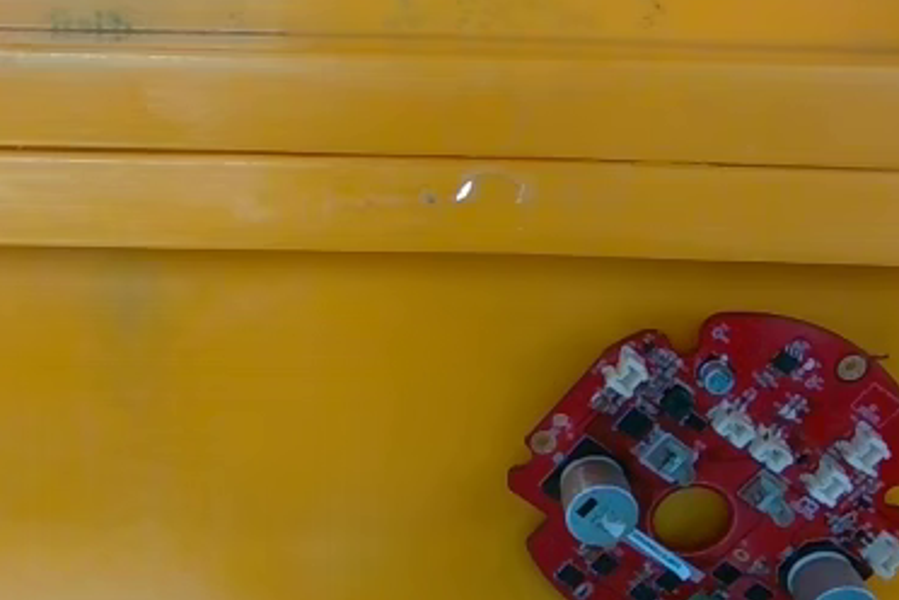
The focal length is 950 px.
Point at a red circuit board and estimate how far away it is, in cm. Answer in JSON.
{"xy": [813, 393], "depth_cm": 21.1}
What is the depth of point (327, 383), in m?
0.227
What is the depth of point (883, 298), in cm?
21.7
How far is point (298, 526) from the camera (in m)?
0.239
